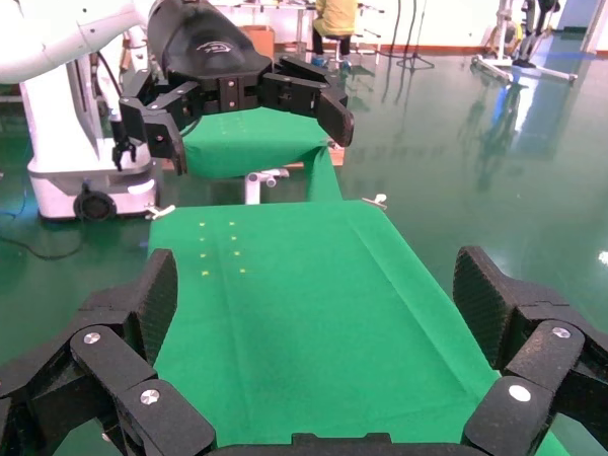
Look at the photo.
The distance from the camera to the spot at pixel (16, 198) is 2265mm.
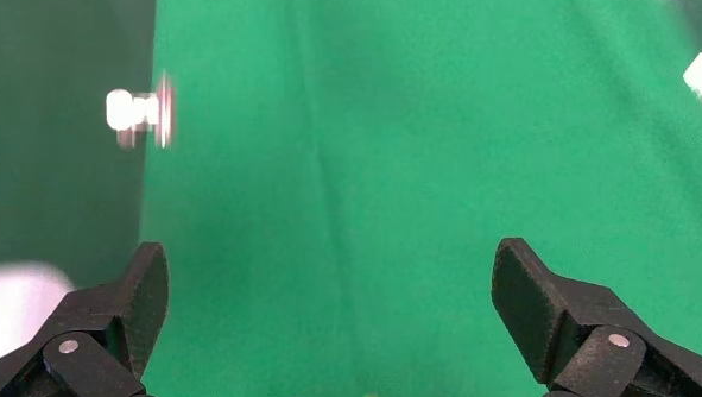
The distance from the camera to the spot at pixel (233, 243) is 459mm.
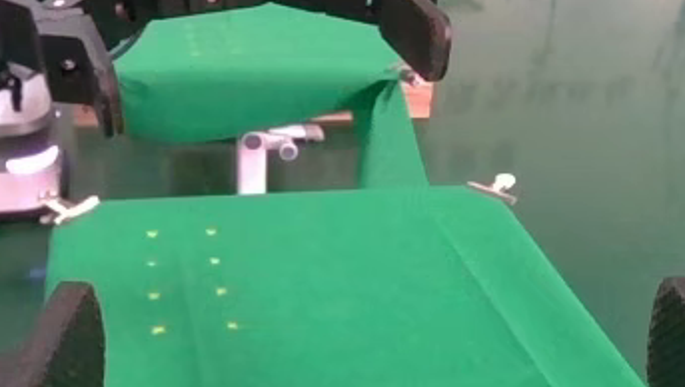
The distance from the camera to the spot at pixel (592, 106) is 2989mm.
